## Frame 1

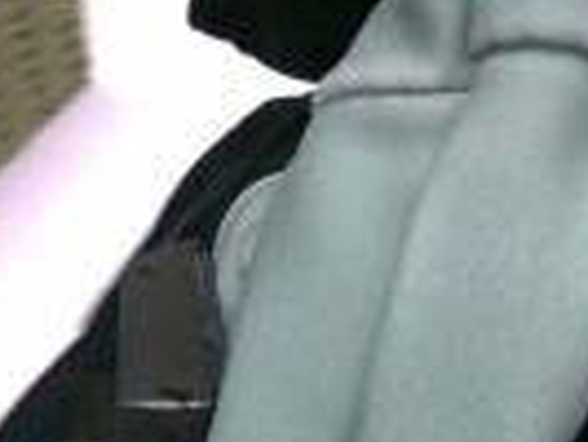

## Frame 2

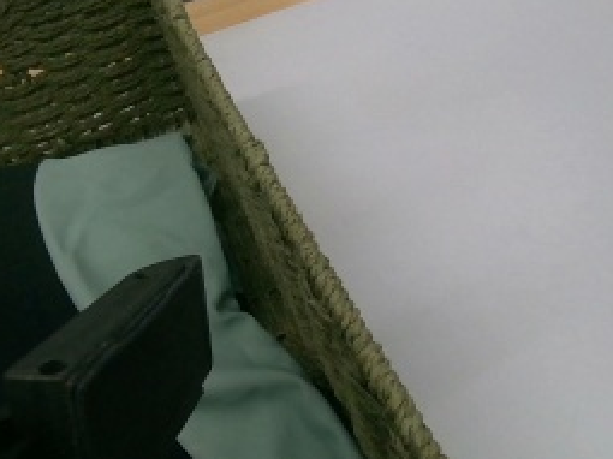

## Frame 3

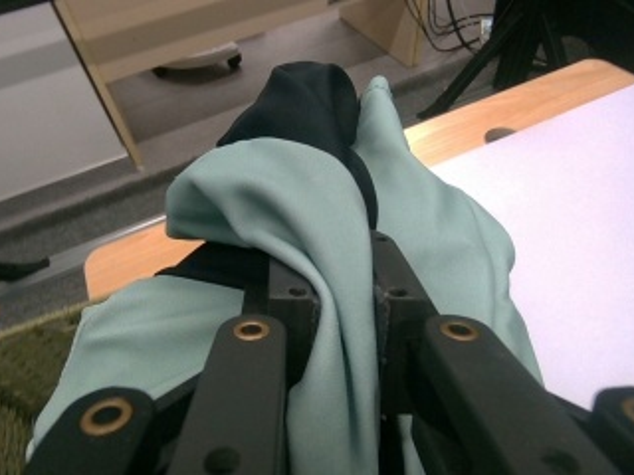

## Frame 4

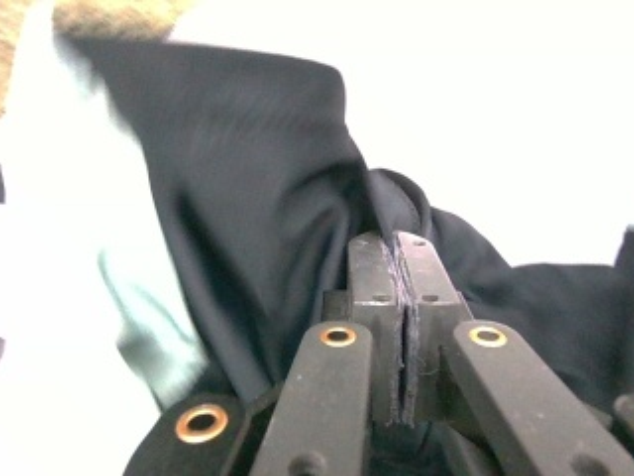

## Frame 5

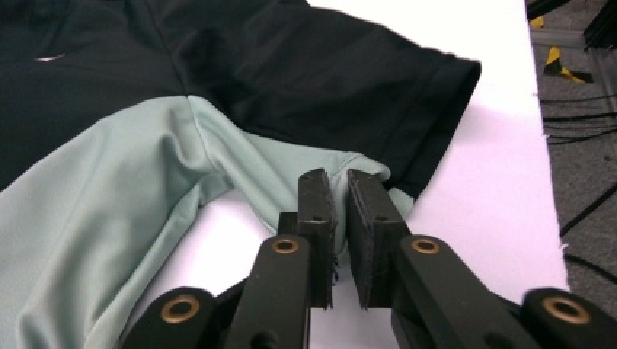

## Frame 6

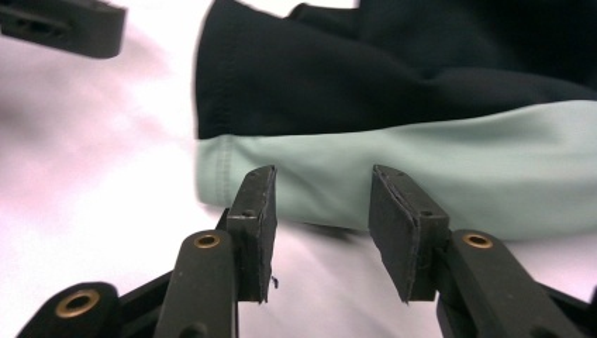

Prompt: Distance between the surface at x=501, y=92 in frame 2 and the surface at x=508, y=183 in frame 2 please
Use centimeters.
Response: 8.2 cm

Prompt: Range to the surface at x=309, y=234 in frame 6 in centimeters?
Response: 12.3 cm

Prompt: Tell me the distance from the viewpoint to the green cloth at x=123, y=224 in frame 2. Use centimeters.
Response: 22.9 cm

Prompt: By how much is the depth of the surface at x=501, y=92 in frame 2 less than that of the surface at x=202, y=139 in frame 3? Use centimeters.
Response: 124.1 cm

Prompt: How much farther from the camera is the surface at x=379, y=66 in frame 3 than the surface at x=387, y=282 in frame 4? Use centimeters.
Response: 171.9 cm

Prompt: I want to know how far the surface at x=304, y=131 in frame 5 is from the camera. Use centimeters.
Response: 12.7 cm

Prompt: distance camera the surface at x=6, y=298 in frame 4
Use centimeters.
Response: 21.5 cm

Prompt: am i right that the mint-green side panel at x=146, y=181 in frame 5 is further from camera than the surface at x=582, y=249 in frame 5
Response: No

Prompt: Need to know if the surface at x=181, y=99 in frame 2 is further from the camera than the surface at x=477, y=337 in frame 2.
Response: Yes

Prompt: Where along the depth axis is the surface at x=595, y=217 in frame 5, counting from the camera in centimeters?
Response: 73.5 cm

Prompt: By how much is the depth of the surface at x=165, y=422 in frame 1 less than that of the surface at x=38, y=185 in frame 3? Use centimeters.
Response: 125.6 cm

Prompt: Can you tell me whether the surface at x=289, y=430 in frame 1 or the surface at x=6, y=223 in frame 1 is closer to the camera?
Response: The surface at x=289, y=430 in frame 1

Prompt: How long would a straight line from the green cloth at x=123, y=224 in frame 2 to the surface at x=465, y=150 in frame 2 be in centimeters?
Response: 19.5 cm

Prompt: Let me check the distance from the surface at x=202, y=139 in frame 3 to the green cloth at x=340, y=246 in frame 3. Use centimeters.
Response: 158.8 cm

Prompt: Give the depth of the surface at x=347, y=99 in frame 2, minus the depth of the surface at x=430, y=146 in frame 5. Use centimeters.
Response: 23.9 cm

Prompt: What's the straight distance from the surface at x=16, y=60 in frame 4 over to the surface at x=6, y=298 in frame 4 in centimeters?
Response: 14.6 cm

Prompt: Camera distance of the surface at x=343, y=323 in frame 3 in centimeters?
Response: 8.5 cm

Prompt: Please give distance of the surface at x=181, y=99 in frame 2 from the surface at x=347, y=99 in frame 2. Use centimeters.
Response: 10.7 cm

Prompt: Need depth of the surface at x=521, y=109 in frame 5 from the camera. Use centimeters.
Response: 14.1 cm

